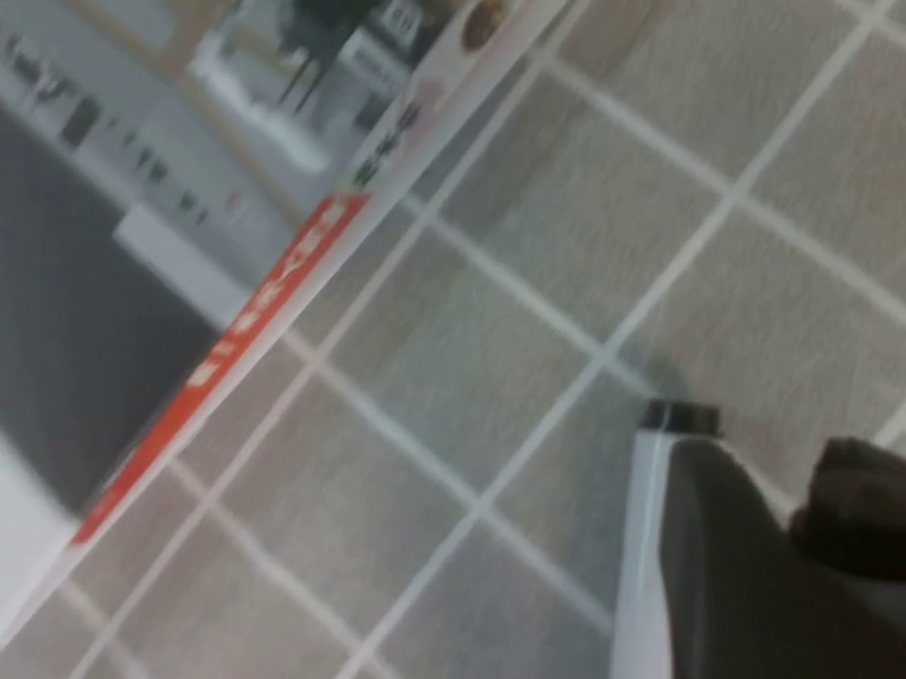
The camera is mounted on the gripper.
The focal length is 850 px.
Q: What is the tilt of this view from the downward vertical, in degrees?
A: roughly 15 degrees
